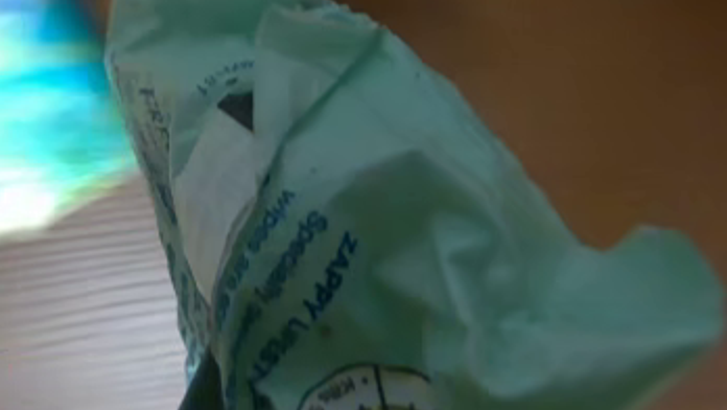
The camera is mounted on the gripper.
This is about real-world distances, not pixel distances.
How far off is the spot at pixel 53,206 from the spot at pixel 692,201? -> around 22.3 centimeters
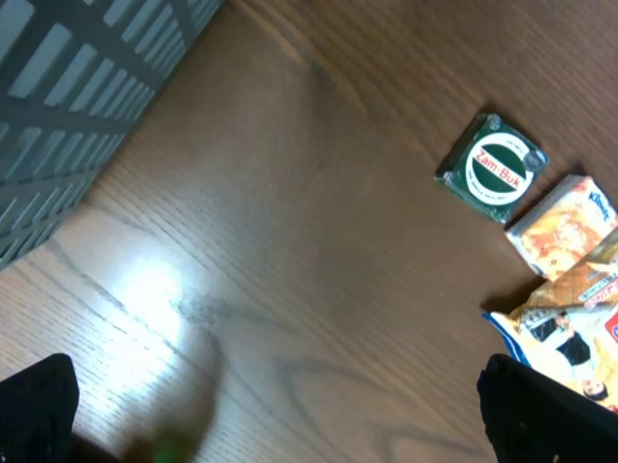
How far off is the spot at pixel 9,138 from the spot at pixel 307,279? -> around 25.7 centimeters
